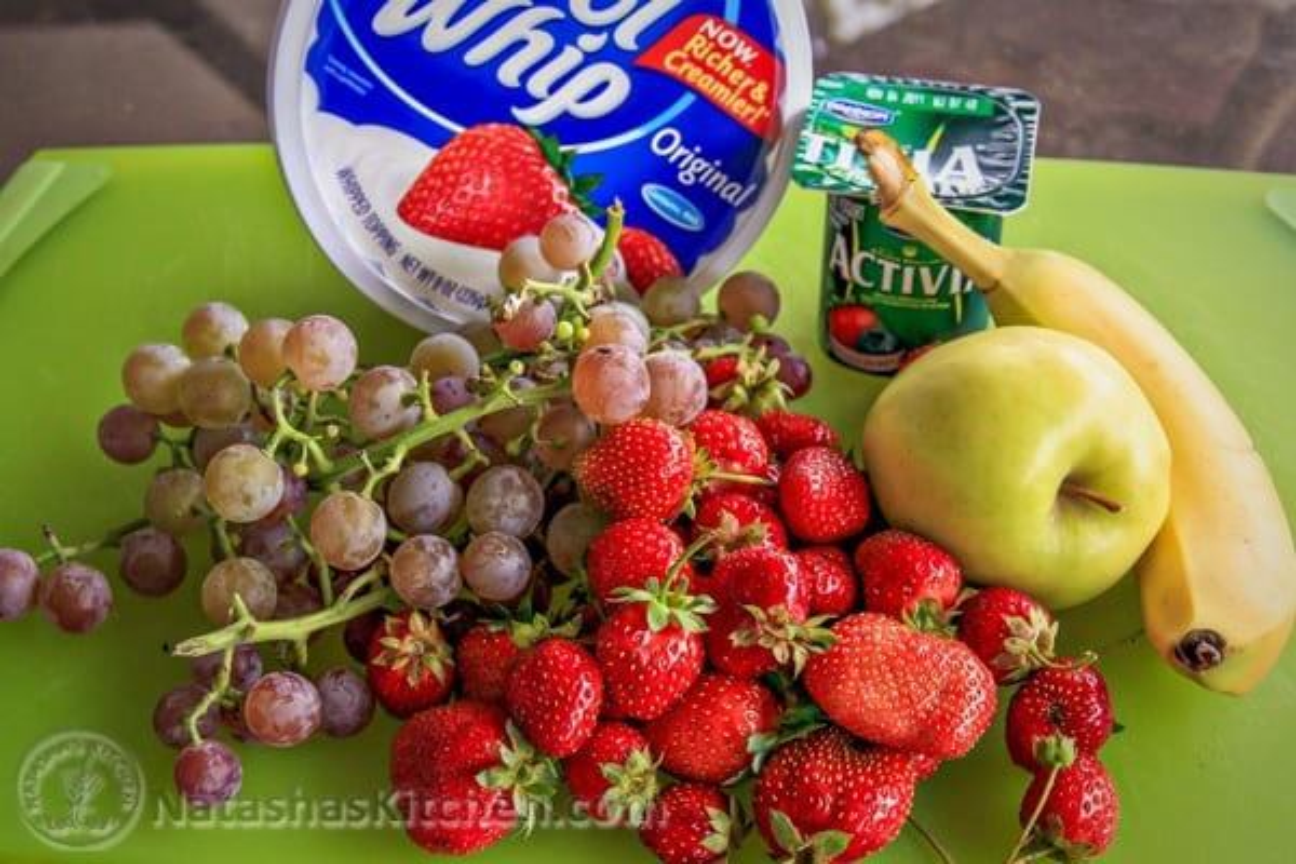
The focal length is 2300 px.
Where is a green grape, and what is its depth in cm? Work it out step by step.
Position in the image: (243, 482)
Opposite edges: (204, 471), (281, 493)
Apparent size = sqrt((281 - 204)**2 + (493 - 471)**2) = 80 px
Real size ~ 2.0 cm
Depth = focal length * real size / apparent size = 2300 * 2.0 / 80 = 57.5 cm
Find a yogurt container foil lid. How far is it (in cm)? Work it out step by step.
Position in the image: (929, 132)
Opposite edges: (804, 126), (1033, 147)
Apparent size = sqrt((1033 - 804)**2 + (147 - 126)**2) = 230 px
Real size ~ 6.5 cm
Depth = focal length * real size / apparent size = 2300 * 6.5 / 230 = 65.0 cm
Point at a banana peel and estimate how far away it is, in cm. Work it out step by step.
Position in the image: (1210, 441)
Opposite edges: (878, 130), (1284, 644)
Apparent size = sqrt((1284 - 878)**2 + (644 - 130)**2) = 655 px
Real size ~ 17.2 cm
Depth = focal length * real size / apparent size = 2300 * 17.2 / 655 = 60.4 cm
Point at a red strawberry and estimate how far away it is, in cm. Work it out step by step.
Position in the image: (901, 685)
Opposite edges: (811, 655), (992, 718)
Apparent size = sqrt((992 - 811)**2 + (718 - 655)**2) = 192 px
Real size ~ 4.5 cm
Depth = focal length * real size / apparent size = 2300 * 4.5 / 192 = 53.9 cm
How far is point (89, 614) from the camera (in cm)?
59.0
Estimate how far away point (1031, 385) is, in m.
0.577
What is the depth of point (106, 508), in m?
0.641
